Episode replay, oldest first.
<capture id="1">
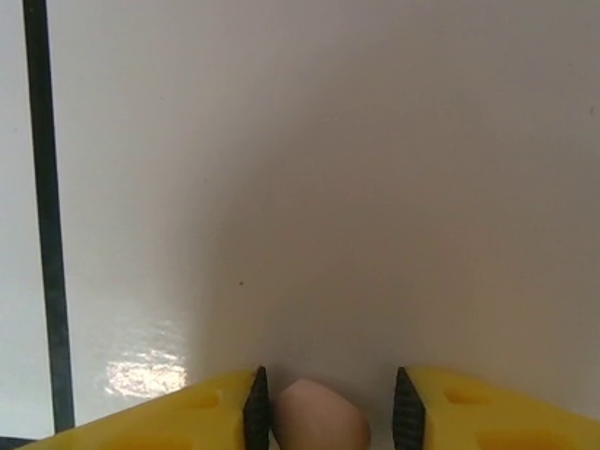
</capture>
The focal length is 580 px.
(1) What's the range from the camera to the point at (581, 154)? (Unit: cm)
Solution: 8.1
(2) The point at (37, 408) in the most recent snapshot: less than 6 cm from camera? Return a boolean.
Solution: false
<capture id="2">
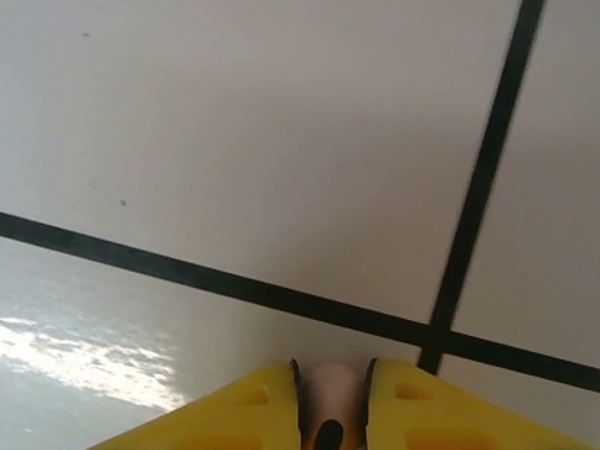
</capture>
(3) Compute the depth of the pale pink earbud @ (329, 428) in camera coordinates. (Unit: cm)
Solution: 9.6
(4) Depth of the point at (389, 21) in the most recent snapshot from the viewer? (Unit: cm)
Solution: 8.8
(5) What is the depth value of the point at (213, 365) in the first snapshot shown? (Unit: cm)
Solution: 9.8
